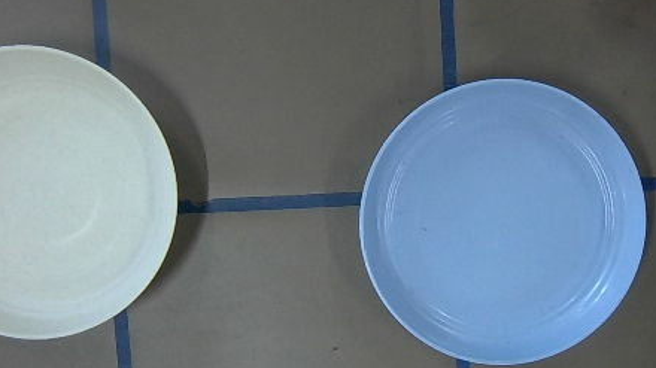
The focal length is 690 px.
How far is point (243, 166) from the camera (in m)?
0.498
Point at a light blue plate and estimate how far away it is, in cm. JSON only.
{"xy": [504, 201], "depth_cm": 50.0}
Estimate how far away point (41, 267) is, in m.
0.492
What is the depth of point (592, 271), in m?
0.503
